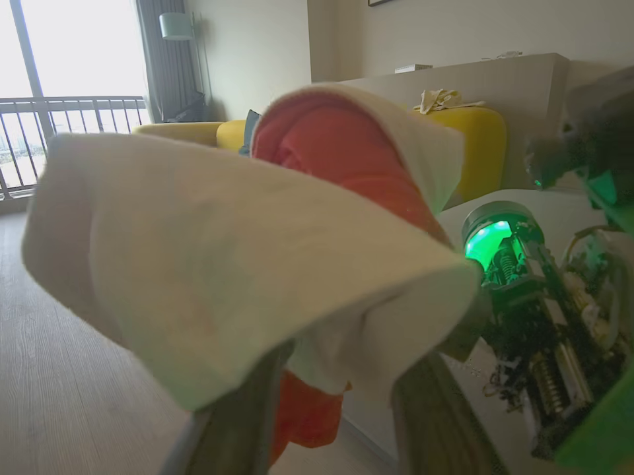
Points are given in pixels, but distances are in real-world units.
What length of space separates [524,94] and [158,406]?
1.65 metres

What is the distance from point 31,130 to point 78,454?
328.2 cm

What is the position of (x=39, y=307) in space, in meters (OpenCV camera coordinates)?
(-1.075, 0.271, 1.306)

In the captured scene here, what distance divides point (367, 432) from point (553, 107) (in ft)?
4.57

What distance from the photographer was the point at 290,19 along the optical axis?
7.350 ft

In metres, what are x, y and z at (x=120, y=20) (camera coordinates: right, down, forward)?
(-1.871, -2.065, 3.069)

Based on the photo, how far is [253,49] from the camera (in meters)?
2.63

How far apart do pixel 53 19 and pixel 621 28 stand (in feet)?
13.17

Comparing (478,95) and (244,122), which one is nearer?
(478,95)

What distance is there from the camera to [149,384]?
87.9 centimetres

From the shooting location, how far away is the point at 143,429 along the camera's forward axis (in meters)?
0.75

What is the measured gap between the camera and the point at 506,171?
1.37 metres

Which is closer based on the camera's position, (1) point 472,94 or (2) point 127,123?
(1) point 472,94

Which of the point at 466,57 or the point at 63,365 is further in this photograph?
the point at 466,57

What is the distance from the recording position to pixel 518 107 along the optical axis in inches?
50.21

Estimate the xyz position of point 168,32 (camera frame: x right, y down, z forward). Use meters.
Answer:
(-1.419, -1.953, 3.079)

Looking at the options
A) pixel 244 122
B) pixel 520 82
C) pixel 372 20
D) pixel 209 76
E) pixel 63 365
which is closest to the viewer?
pixel 63 365

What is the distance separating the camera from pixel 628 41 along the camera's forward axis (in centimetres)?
116.4

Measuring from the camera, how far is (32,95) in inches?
111.44

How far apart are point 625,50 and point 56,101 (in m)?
4.05

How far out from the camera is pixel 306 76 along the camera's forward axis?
7.395ft

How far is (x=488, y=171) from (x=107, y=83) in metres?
3.51

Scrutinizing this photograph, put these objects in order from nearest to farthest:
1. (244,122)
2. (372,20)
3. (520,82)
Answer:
(520,82)
(372,20)
(244,122)
